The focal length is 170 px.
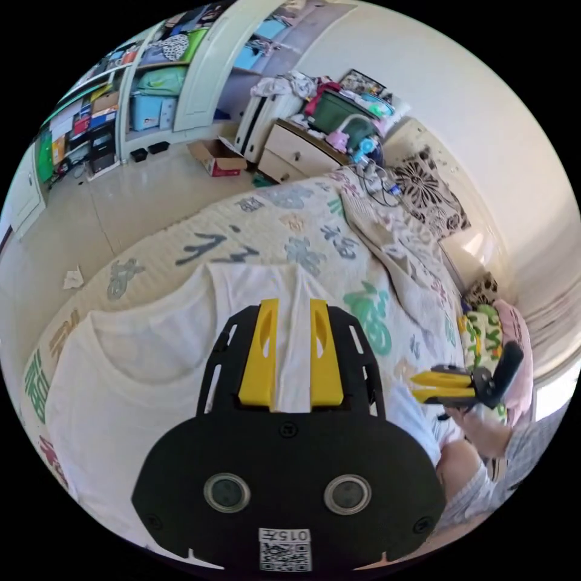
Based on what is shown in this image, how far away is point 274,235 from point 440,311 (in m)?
0.619

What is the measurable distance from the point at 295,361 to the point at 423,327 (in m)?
0.480

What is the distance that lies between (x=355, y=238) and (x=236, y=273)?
40.0 cm

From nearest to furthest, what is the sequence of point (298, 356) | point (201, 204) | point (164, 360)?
point (164, 360) → point (298, 356) → point (201, 204)

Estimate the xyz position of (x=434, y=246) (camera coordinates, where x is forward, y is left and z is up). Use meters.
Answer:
(0.841, -0.912, 0.319)

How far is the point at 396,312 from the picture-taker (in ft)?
1.446

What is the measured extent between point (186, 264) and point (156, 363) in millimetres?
155

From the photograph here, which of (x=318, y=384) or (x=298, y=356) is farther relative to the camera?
(x=298, y=356)

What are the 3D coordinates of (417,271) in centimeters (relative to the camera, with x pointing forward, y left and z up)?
(69.7, -61.1, 12.1)

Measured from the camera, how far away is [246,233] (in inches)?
12.56

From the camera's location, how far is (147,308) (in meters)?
0.182

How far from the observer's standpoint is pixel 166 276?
0.707 ft

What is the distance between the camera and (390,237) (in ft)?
1.602

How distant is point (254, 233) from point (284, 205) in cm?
15.5

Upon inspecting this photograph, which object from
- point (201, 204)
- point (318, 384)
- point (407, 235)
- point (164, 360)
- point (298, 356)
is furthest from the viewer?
point (201, 204)

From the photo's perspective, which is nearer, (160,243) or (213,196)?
(160,243)

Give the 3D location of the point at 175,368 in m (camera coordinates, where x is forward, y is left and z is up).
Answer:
(0.172, 0.149, -0.091)

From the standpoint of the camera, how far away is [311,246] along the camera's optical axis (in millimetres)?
386

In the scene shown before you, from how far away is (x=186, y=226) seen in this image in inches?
10.80

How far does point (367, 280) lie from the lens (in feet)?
1.382

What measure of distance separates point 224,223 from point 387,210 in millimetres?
834

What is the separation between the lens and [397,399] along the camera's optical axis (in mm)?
310

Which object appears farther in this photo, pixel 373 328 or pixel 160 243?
pixel 373 328
